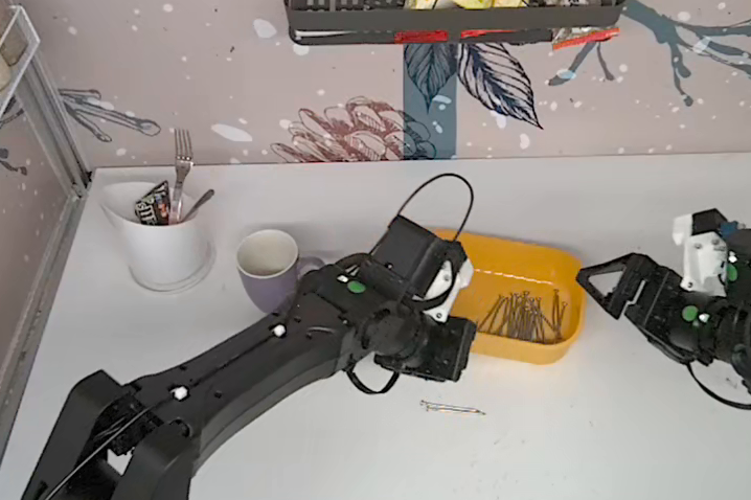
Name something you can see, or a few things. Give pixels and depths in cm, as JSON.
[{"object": "metal fork", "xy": [180, 140], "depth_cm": 107.3}, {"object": "white utensil holder cup", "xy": [162, 253], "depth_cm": 101.9}]
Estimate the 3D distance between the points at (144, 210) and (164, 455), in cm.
66.2
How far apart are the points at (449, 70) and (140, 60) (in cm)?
46.5
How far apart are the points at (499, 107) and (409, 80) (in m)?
0.156
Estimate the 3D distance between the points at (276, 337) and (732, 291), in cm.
39.7
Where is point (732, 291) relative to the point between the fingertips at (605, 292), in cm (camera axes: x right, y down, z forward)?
6.6, -1.5, -17.1
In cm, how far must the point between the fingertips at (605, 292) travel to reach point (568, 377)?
20.5
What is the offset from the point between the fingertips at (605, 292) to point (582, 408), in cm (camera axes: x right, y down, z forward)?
0.6, 15.9, 13.3
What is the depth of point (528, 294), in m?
1.075
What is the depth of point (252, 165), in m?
1.275
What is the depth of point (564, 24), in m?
0.908
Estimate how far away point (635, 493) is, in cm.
89.9
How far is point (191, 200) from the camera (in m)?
1.069
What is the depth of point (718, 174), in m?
1.230
